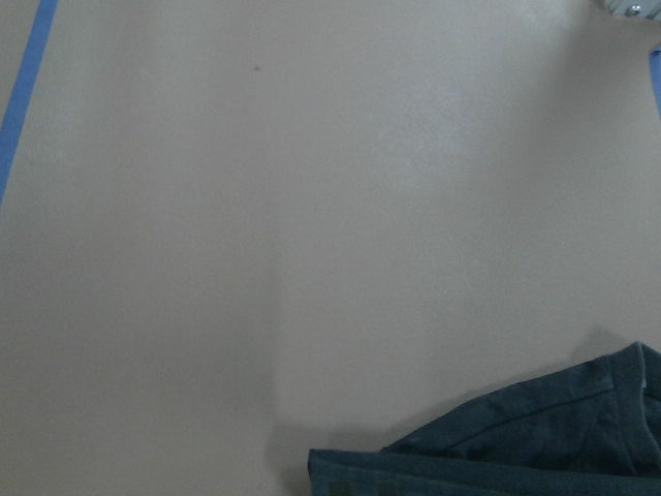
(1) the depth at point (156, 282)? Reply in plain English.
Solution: Point (156, 282) has a depth from the camera of 231 millimeters.
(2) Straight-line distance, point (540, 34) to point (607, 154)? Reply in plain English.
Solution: The straight-line distance between point (540, 34) and point (607, 154) is 99 millimeters.
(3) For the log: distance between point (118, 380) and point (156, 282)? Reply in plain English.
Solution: From point (118, 380) to point (156, 282) it is 47 millimeters.
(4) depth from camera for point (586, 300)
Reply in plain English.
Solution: Point (586, 300) appears at a camera distance of 267 millimeters.
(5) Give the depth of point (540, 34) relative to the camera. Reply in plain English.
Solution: From the lens, point (540, 34) is about 335 millimeters away.
